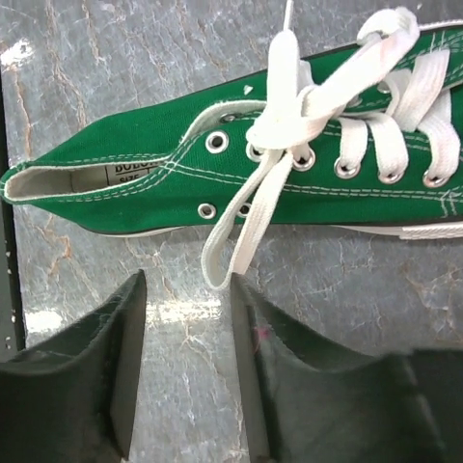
How far do I shift left or right to line up with the green canvas sneaker (centimeters)? Answer: Estimate: 7.0cm to the right.
In gripper-forward terms, how far away is the green canvas sneaker from the tips (centimeters)? Answer: Approx. 3.8cm.
